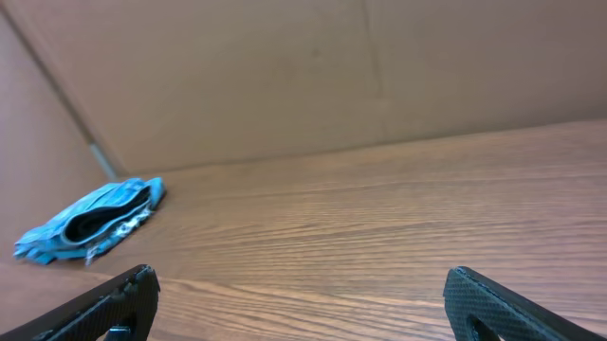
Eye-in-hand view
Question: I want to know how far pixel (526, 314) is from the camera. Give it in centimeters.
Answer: 6.3 centimeters

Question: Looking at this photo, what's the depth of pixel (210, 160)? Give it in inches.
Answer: 32.1 inches

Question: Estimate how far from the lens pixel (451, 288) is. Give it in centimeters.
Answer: 9.2 centimeters

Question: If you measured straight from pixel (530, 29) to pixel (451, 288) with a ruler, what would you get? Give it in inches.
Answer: 20.9 inches

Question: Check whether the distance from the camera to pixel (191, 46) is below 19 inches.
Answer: No

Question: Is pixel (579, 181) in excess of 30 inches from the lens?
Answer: No

